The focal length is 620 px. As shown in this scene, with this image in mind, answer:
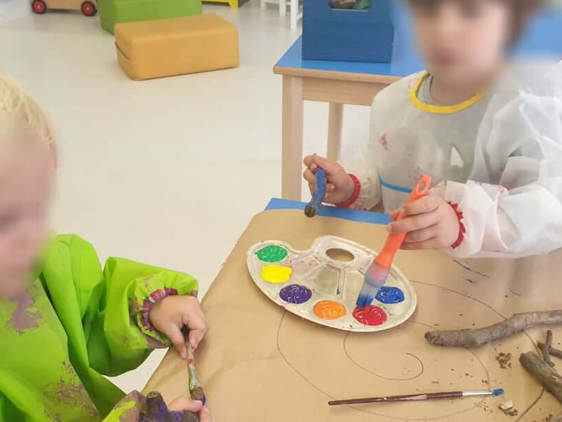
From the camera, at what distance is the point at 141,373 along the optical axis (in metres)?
1.30

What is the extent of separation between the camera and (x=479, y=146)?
1.89 ft

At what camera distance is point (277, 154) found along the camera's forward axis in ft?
7.05

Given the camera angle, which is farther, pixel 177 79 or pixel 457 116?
pixel 177 79

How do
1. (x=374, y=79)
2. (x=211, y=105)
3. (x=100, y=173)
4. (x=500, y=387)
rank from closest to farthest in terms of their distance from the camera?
1. (x=500, y=387)
2. (x=374, y=79)
3. (x=100, y=173)
4. (x=211, y=105)

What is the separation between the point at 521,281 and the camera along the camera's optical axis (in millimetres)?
668

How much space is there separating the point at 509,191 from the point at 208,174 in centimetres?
152

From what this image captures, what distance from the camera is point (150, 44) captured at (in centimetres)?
265

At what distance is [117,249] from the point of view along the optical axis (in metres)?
1.64

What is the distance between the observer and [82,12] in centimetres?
370

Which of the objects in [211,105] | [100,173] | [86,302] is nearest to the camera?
[86,302]

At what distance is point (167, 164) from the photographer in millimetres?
2083

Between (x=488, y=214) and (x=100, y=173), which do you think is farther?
(x=100, y=173)

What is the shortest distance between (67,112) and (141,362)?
1.95m

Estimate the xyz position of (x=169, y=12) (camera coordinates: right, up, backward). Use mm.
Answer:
(-547, 973, -3086)

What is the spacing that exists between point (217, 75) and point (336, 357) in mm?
2392

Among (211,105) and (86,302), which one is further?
(211,105)

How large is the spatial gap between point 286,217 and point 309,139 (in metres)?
1.53

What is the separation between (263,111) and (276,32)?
1075mm

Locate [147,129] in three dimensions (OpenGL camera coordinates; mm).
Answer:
(-495, 303, -2319)

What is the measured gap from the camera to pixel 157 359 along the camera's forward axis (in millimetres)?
1338

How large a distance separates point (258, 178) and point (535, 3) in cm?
170

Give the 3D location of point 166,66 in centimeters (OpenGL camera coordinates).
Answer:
(-50, 63, -275)
